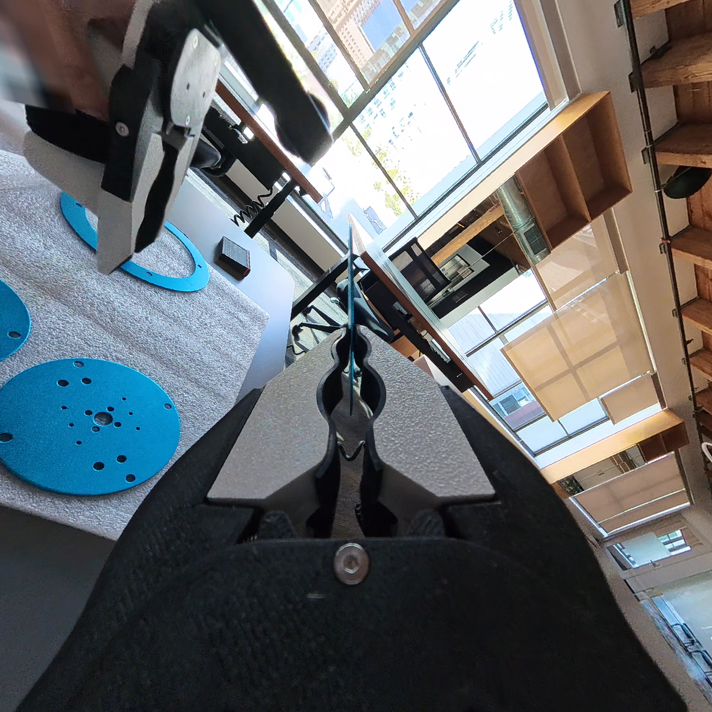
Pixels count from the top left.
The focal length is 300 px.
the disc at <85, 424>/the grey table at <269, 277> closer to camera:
the disc
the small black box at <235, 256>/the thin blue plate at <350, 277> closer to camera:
the thin blue plate
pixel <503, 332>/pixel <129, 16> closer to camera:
pixel <129, 16>
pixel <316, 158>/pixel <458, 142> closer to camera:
pixel <316, 158>
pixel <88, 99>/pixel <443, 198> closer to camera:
pixel <88, 99>
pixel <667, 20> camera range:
236.0 centimeters
